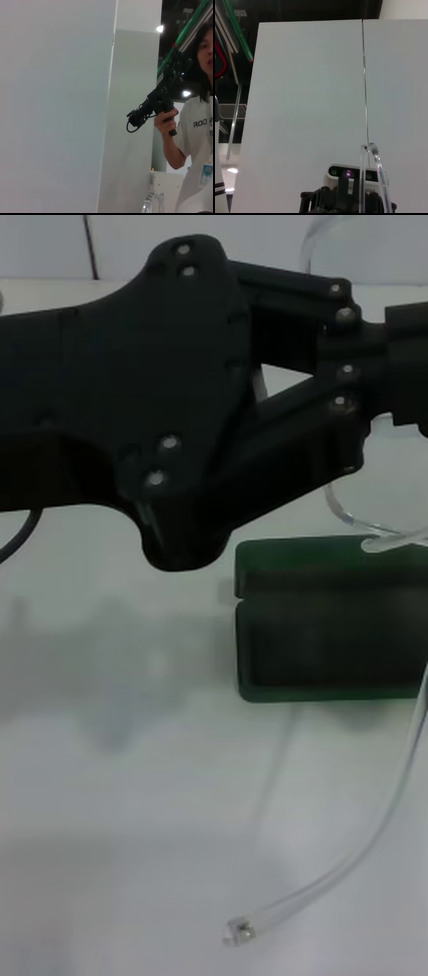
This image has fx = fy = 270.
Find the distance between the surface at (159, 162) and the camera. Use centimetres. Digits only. 203.9
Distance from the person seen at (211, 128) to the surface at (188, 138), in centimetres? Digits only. 10.4
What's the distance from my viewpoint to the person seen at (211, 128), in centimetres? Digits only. 102.9
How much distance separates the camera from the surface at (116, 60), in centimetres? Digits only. 192.3
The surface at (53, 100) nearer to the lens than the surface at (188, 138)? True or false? True.
